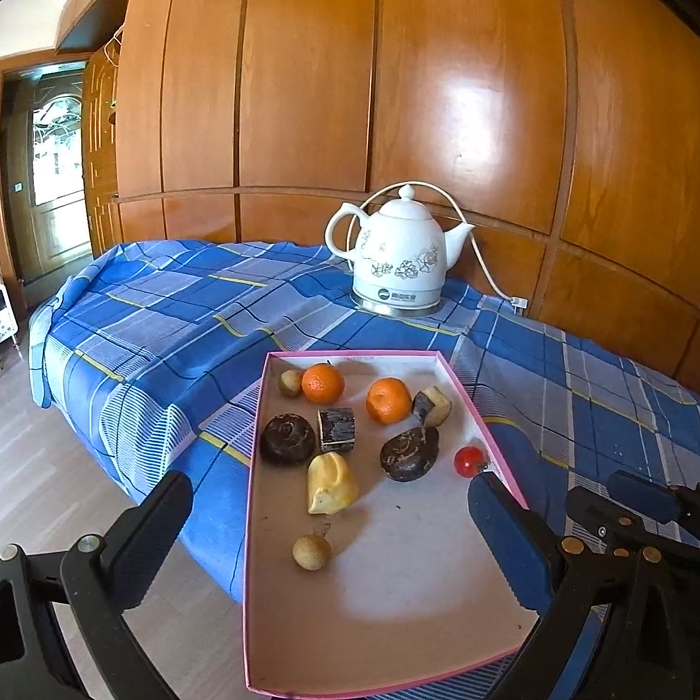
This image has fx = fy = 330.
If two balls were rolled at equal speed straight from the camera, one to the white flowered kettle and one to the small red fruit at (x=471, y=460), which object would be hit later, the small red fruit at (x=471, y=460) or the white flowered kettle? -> The white flowered kettle.
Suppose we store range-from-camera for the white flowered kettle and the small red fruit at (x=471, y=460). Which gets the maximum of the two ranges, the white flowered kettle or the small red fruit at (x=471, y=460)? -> The white flowered kettle.
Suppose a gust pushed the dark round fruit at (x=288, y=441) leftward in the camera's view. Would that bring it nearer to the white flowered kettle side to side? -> No.
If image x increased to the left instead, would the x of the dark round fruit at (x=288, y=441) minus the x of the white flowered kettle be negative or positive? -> Positive.
